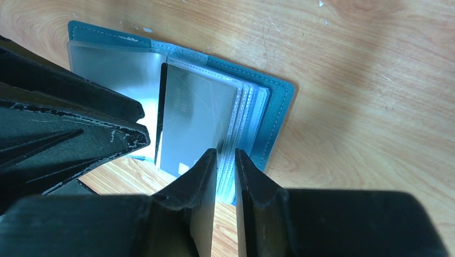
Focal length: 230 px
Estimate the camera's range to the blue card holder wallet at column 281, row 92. Approximately 13.5 cm
